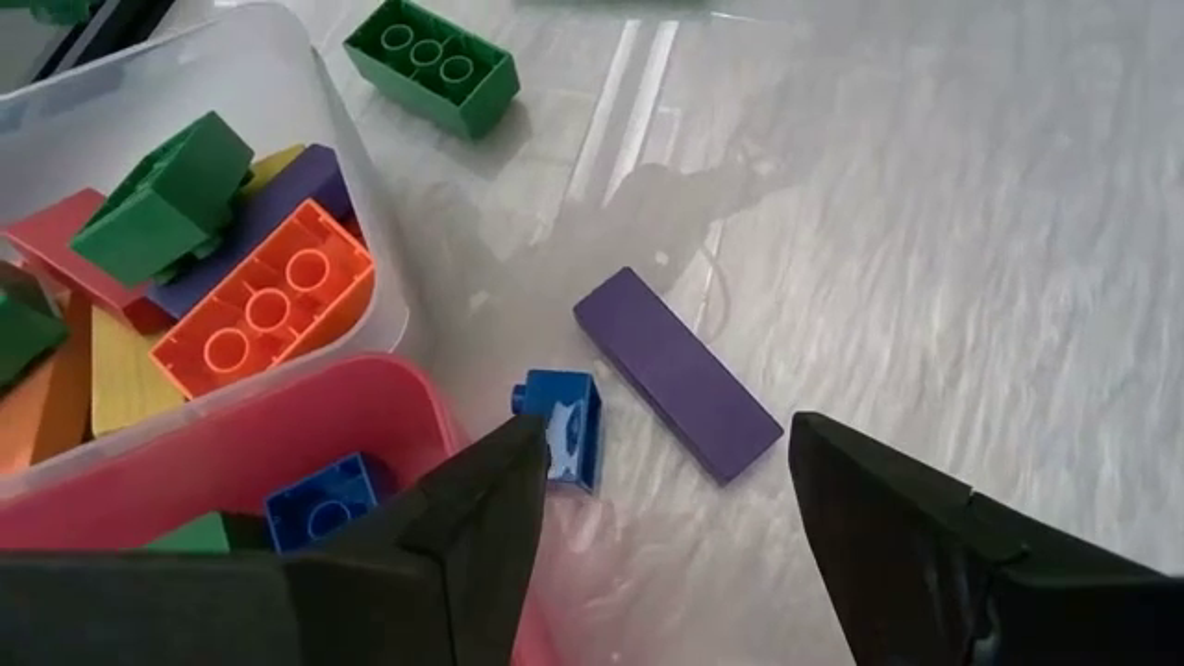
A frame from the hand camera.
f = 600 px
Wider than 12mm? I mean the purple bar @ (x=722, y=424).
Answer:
yes
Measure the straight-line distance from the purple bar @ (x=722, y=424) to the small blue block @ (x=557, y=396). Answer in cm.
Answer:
5.2cm
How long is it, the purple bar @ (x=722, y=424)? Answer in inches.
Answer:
3.0in
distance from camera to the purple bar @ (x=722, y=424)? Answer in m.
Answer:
0.186m
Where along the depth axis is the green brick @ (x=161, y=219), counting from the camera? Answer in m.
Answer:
0.167m
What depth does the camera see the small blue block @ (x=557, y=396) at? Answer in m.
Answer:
0.175m
